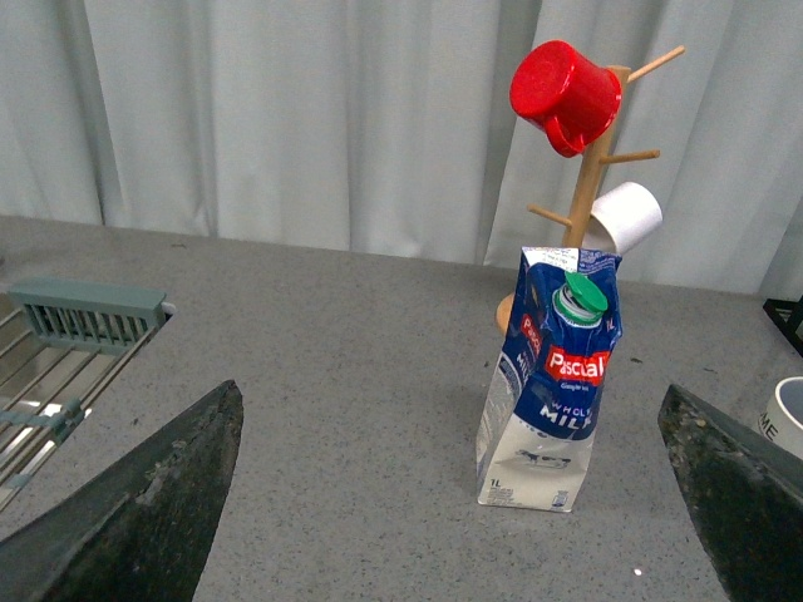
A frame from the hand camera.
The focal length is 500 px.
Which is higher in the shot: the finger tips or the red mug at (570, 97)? The red mug at (570, 97).
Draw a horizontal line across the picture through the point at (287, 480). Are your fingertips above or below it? Above.
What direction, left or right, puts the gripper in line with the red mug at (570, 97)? Right.
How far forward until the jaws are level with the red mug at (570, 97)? 14.0 in.
